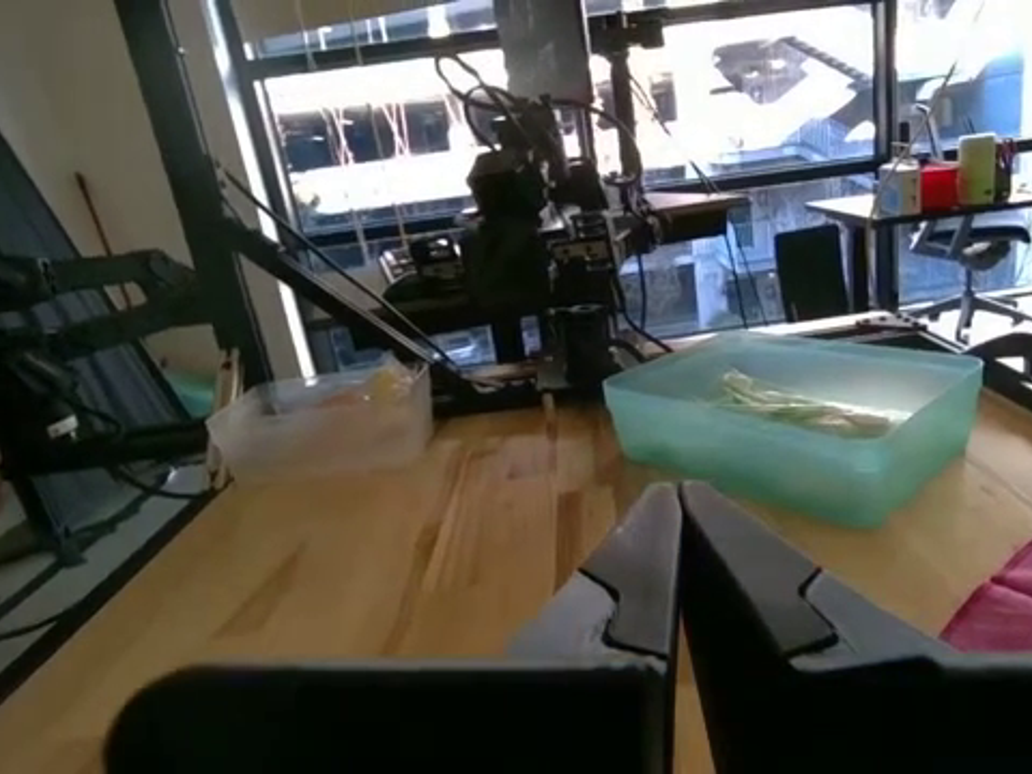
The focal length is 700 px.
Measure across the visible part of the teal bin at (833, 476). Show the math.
Real size ≈ 27.6 cm
Opposite edges: (609, 407), (964, 447)
Size in pixels = √((964 - 609)² + (447 - 407)²) = 357 px
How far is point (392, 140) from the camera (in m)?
3.477
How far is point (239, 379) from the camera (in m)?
0.713
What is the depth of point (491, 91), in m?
0.635
